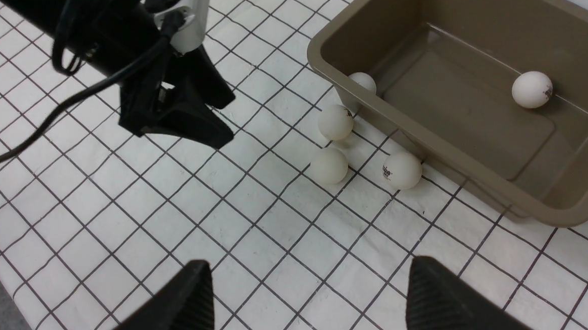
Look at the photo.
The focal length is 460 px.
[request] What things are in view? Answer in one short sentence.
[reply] Several white balls, a grey-brown bin, a black robot gripper with a cable, and a grid-patterned surface are in view.
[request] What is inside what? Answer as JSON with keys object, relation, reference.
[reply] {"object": "white ball", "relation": "in", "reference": "grey-brown bin"}
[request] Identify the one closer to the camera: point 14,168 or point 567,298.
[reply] point 567,298
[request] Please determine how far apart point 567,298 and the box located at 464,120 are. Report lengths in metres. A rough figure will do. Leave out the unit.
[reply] 0.18
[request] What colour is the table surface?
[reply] White with dark grid lines
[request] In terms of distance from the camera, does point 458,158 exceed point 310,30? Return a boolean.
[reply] False
